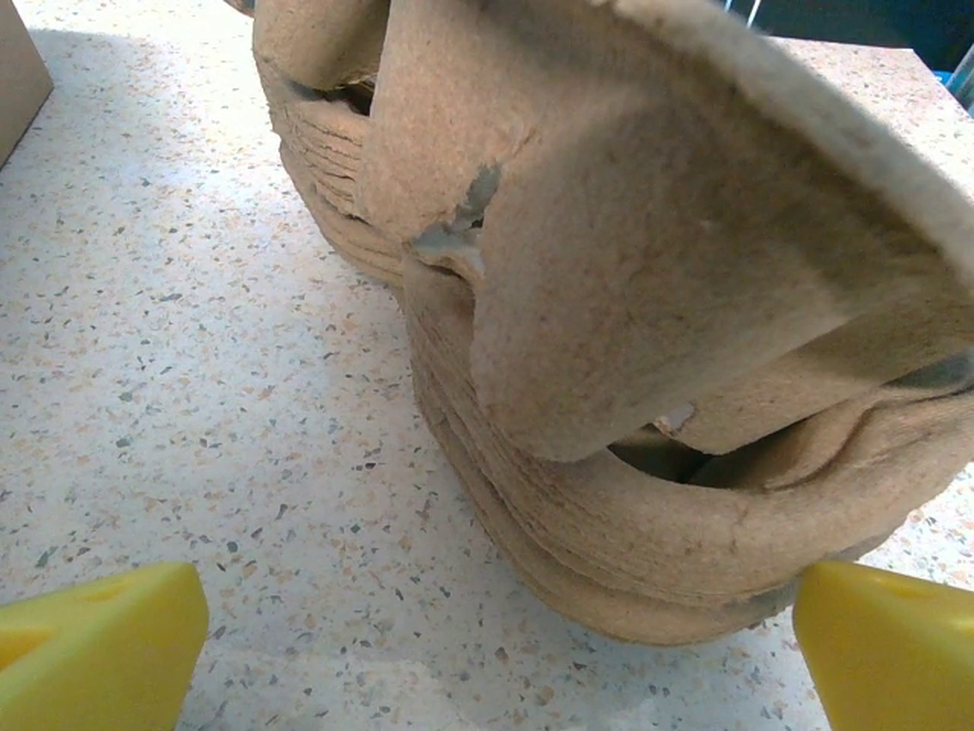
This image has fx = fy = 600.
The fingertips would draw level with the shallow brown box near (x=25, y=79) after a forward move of 0.23 m.
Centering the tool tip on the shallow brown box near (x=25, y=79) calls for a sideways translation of 0.22 m left.
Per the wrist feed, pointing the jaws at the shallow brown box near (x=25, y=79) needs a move up.
